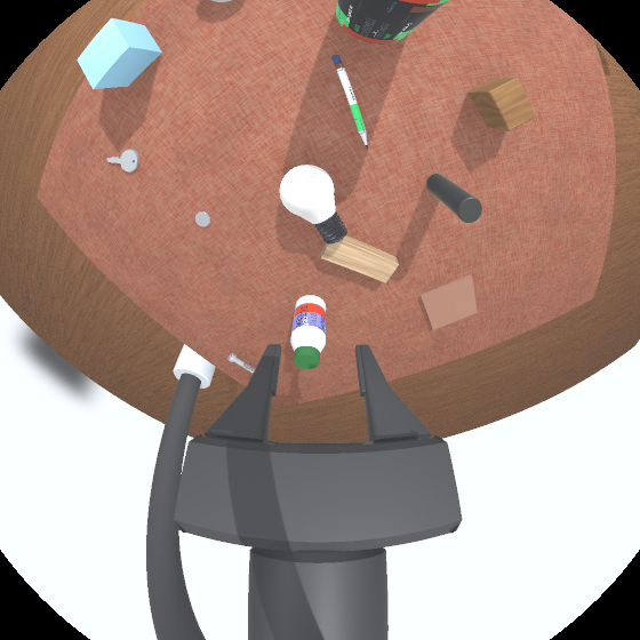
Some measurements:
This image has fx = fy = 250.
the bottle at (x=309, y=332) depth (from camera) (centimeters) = 28.1
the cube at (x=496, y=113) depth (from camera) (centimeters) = 11.8
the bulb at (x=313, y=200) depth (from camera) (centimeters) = 18.7
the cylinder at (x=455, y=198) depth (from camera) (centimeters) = 15.8
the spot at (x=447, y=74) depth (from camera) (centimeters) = 12.0
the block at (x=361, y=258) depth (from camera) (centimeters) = 26.2
